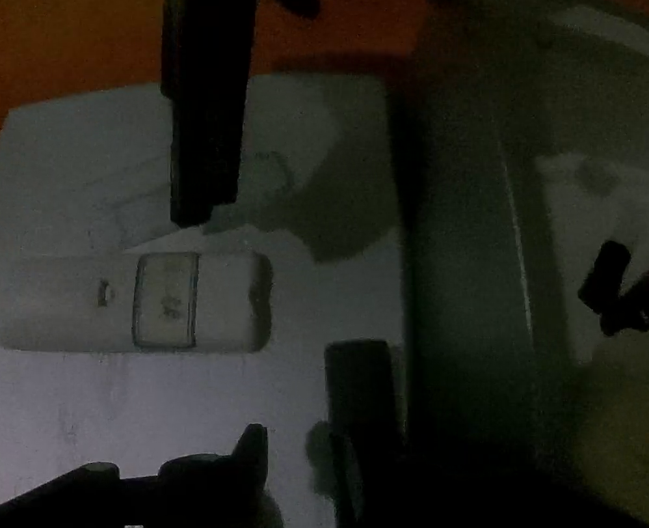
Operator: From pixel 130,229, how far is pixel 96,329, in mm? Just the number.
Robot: 57
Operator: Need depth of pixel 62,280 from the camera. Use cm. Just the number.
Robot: 20.7
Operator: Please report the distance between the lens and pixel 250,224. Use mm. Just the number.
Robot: 233
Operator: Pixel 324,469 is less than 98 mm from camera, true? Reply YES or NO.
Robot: NO
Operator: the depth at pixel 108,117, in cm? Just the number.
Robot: 26.2
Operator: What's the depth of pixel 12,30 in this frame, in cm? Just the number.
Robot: 34.2
